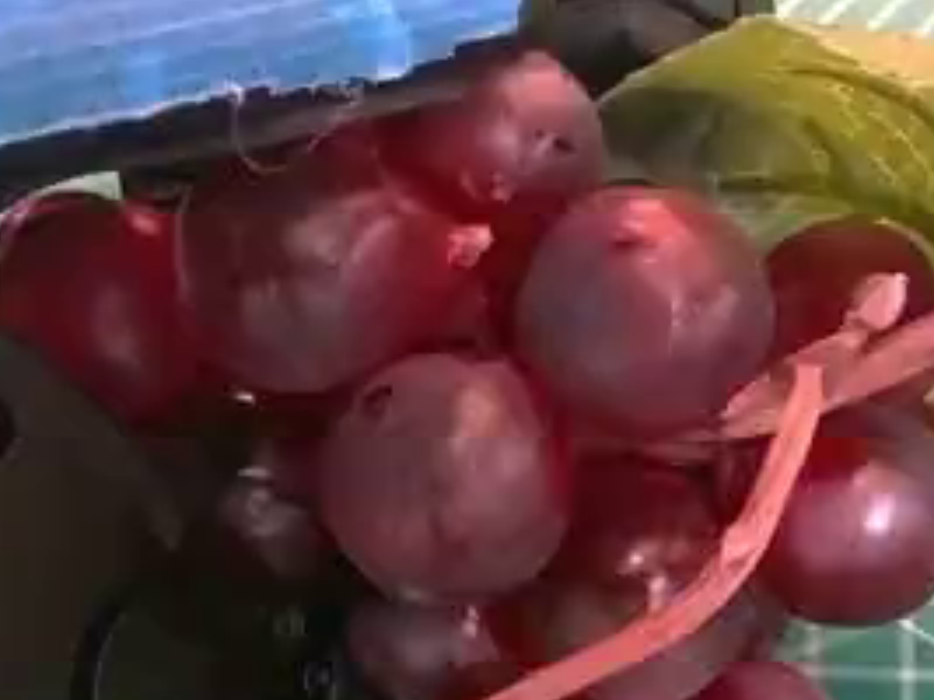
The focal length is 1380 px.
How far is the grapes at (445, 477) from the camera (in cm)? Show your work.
Actual size ≈ 1.8 cm
Edge pixels: (316, 477), (571, 477)
Apparent size = 571 - 316 = 255 px
Depth = focal length × actual size / apparent size = 1380 × 1.8 / 255 = 9.7 cm
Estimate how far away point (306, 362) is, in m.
0.096
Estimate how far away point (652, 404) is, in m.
0.096
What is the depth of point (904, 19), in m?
0.227
